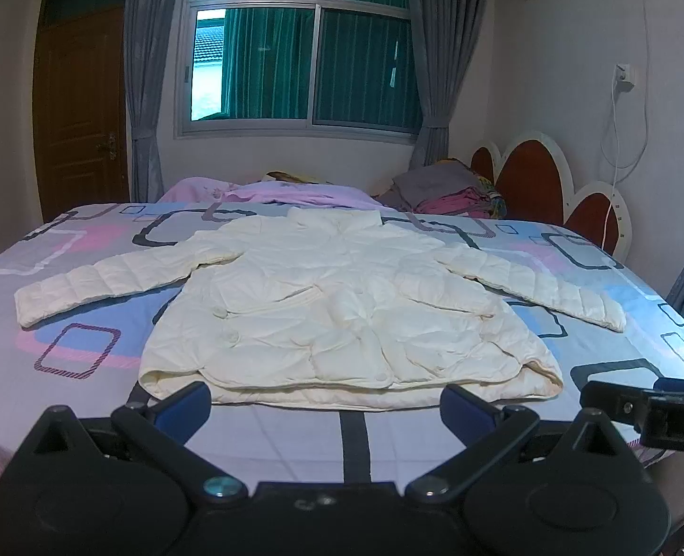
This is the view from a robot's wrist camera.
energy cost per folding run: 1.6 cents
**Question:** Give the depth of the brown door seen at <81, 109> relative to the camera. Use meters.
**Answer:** 1.62

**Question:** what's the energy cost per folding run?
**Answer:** 1.6 cents

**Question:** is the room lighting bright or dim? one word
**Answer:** Dim

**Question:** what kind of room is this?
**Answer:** It looks like a bedroom, with a bed filling most of the view.

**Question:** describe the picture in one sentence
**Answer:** A cream quilted jacket is spread out on a patterned bedsheet, with black gripper parts in the foreground and a curtained window behind.

